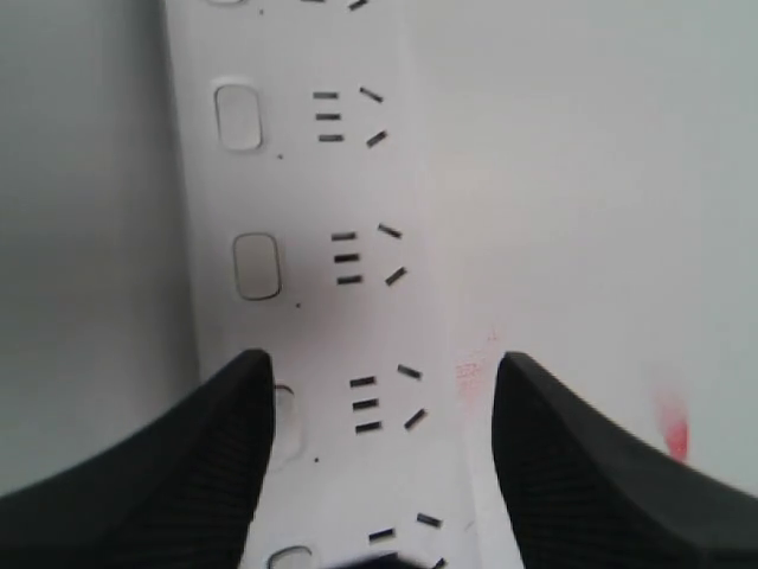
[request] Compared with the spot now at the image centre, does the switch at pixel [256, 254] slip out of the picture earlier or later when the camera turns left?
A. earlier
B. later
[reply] B
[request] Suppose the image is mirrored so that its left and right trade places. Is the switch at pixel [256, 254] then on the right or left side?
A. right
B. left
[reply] A
